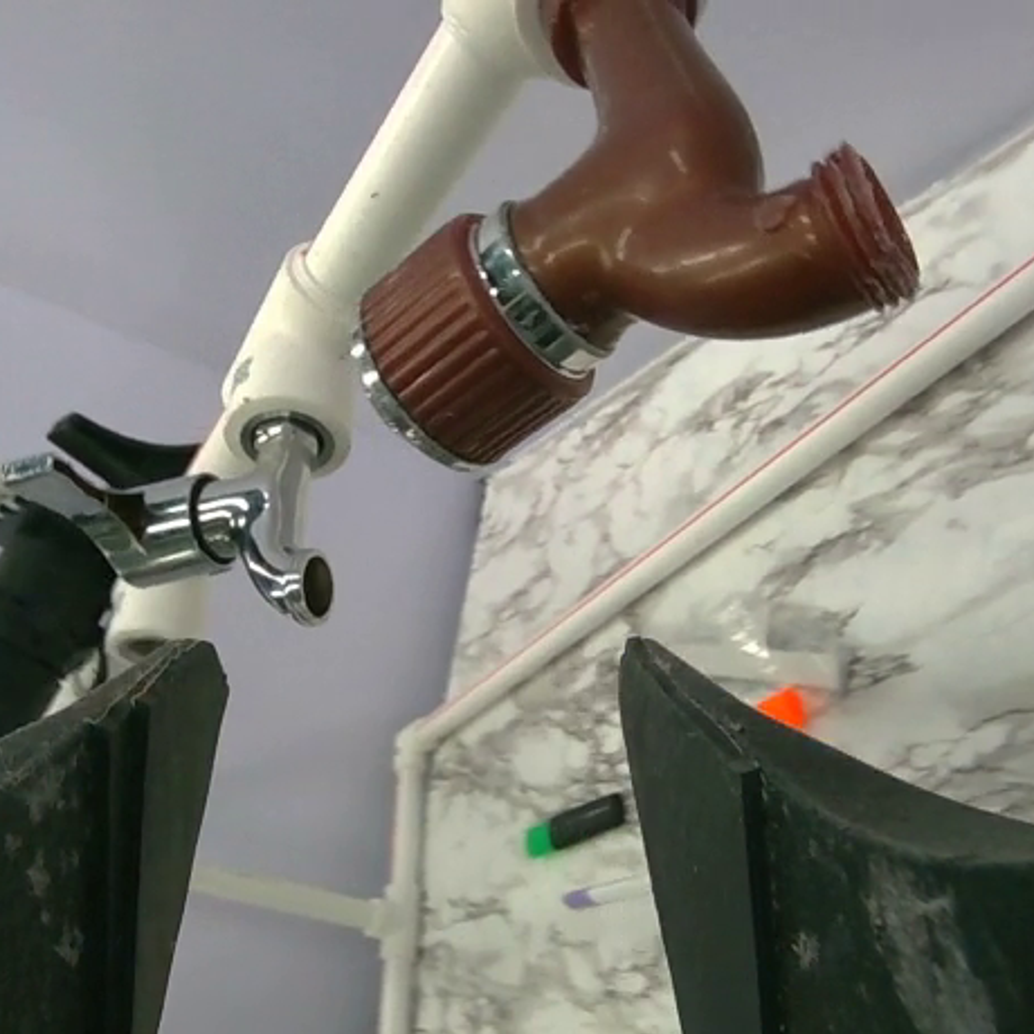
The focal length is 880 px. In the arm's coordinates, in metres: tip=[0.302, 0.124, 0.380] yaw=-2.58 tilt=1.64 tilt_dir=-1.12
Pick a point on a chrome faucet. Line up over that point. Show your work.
Chrome faucet: at (185, 527)
Going straight down, the gripper lands: right of the image
Gap right in the image ≈ -0.074 m
Gap up in the image ≈ 0.088 m
Image right, in the arm's axes = (cos(yaw), sin(yaw)) = (cos(-2.58), sin(-2.58)) = (-0.846, -0.533)
Image up, in the arm's axes = (-sin(yaw), cos(yaw)) = (0.533, -0.846)
Move = gap right * image right + gap up * image up = -0.074 * (-0.846, -0.533) + 0.088 * (0.533, -0.846) = (0.110, -0.035) m
Target = tip + move = (0.302, 0.124) + (0.110, -0.035) = (0.412, 0.089) m
Length of the move = sqrt(0.110^2 + (-0.035)^2) = 0.115 m
Already lined up (within 0.02 m)? 0.115 >= 0.02, so no
